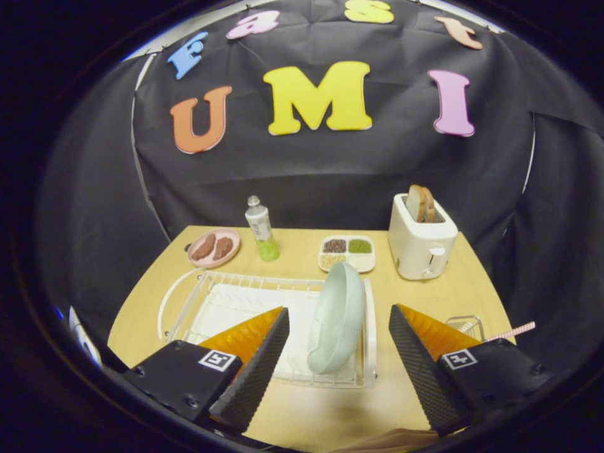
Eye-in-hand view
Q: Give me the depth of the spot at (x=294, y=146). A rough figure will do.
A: 61 cm
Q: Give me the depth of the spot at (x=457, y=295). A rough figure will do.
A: 36 cm
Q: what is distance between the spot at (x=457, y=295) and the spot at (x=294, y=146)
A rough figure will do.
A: 68 cm
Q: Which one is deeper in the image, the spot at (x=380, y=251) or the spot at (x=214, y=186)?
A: the spot at (x=214, y=186)
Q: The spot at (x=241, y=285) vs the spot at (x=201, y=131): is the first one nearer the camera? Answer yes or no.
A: yes
